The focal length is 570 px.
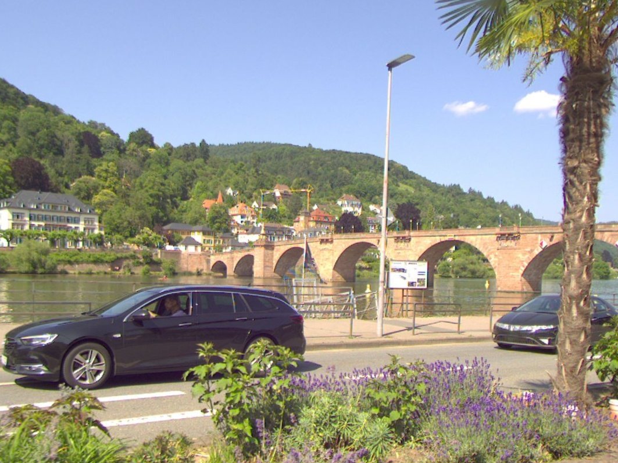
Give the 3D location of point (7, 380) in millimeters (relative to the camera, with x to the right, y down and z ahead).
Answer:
(-4366, 2057, 7811)

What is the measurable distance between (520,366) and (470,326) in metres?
8.22

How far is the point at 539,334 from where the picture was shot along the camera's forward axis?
14361 millimetres

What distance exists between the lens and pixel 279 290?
1862 centimetres

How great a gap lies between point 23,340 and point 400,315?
1522cm

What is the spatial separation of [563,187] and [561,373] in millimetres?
1575

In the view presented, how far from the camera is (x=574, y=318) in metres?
5.19

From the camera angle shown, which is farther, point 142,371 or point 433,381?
point 142,371

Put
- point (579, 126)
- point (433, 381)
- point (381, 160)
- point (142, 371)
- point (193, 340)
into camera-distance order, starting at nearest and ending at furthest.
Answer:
1. point (193, 340)
2. point (433, 381)
3. point (579, 126)
4. point (142, 371)
5. point (381, 160)

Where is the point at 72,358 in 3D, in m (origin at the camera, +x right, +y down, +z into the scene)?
(-3.26, 1.67, 7.53)

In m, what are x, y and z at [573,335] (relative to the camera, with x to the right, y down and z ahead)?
(2.31, 0.89, 5.20)

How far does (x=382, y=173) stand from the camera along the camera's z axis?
16.0m

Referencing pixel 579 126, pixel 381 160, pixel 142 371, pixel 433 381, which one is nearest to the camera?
pixel 433 381

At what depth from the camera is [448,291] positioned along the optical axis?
936 inches

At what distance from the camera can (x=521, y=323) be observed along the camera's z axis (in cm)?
1454

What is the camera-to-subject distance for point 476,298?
2481cm

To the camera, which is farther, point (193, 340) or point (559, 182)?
point (559, 182)

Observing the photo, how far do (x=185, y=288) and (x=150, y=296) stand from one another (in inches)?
23.3

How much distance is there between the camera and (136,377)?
8.32m

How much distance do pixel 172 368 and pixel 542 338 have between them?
9.33 m

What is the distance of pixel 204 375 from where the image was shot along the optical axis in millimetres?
8781

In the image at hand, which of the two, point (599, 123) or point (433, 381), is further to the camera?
point (599, 123)

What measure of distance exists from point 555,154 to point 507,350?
9.30 meters
